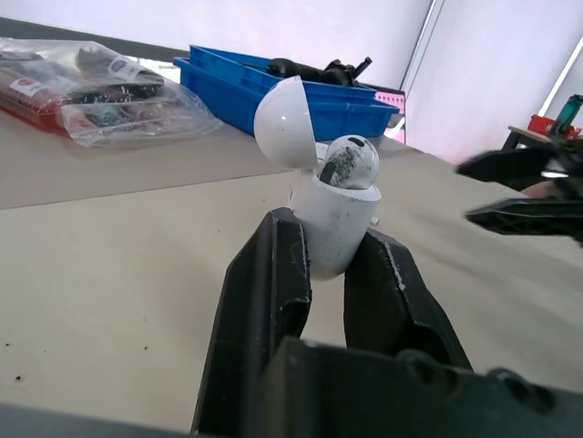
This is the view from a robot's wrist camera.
> What's the camera's distance to the lid at <284, 119>?
around 7.7 centimeters
> Depth estimate for the seated earbud at <352, 162>, please.
around 8.3 centimeters
> between pixel <490, 277> and pixel <71, 219> which is further from camera
pixel <490, 277>
> Pixel <530, 225> — depth?
around 23.7 centimeters
> Looking at this photo, is pixel <552, 277> farther from the camera than pixel <561, 165>?
yes
> At what distance from the camera does pixel <282, 397> appear?
around 4.4 centimeters
> What's the distance from my viewpoint to pixel <167, 324>?
around 17.4 centimeters
> Judging from the image, how far is pixel <167, 324> from pixel <490, 277>?
around 26.3 centimeters
